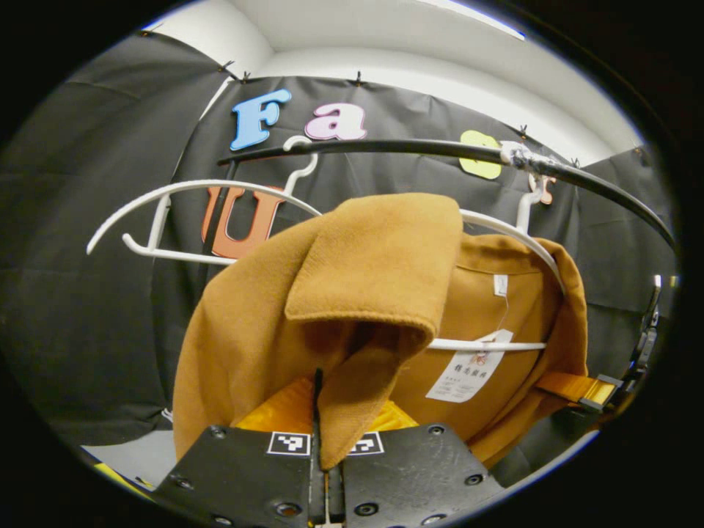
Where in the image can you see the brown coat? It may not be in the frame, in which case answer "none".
[270, 322]
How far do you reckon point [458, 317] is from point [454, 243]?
74mm
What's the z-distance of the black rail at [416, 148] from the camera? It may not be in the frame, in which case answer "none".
It's roughly 170mm from the lens.
